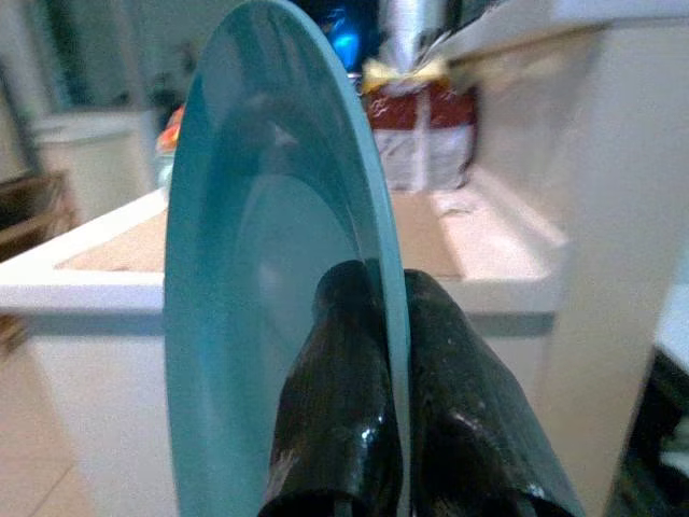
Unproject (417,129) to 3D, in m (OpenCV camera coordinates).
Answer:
(0.107, -0.180, 0.632)

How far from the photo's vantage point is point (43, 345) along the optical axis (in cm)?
43.5

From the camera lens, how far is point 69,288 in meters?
0.390

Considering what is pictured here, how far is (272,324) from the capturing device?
0.172m

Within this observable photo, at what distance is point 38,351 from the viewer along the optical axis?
0.438 meters

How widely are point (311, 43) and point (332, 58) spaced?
1.0cm

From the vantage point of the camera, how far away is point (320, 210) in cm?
13.1

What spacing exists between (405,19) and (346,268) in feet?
2.804

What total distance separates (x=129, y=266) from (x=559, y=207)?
0.391 meters

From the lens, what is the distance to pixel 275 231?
16.2cm

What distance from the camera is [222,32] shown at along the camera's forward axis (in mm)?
135

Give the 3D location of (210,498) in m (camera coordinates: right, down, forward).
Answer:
(-0.061, 0.111, 0.196)

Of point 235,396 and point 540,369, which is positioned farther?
point 540,369

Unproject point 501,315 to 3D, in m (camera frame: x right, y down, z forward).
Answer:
(0.136, 0.053, 0.374)

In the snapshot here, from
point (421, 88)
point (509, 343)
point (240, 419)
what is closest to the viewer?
point (240, 419)

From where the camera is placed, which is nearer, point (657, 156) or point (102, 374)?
point (657, 156)

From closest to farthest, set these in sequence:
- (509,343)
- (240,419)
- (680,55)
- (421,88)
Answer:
(240,419) → (680,55) → (509,343) → (421,88)

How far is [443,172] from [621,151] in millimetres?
339

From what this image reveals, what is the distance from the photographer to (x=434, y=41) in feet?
2.734

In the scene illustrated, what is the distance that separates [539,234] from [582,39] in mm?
158

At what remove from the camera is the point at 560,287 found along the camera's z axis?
0.361 metres

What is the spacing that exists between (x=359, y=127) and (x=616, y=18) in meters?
0.313

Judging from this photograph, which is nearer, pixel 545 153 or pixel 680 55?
pixel 680 55
